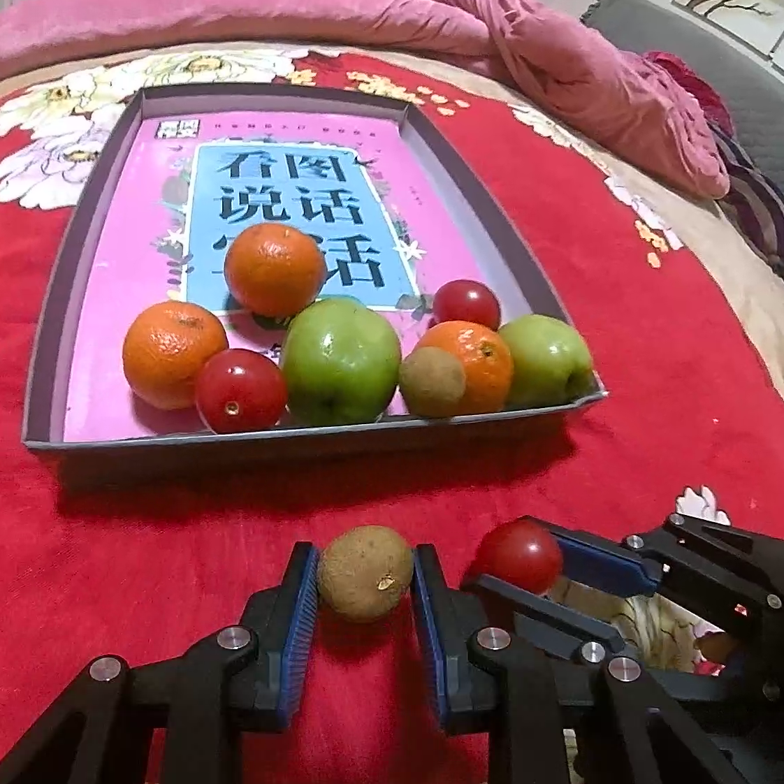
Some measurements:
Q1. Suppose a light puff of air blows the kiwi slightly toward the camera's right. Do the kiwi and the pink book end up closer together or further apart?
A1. Further apart

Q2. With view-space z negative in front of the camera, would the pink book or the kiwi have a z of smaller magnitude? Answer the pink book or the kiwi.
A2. The kiwi

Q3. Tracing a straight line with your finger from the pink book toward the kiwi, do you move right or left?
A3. Right

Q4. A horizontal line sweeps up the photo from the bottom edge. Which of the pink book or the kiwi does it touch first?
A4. The kiwi

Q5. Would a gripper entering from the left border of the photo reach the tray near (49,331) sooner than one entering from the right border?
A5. Yes

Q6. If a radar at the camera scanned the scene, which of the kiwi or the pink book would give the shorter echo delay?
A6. The kiwi

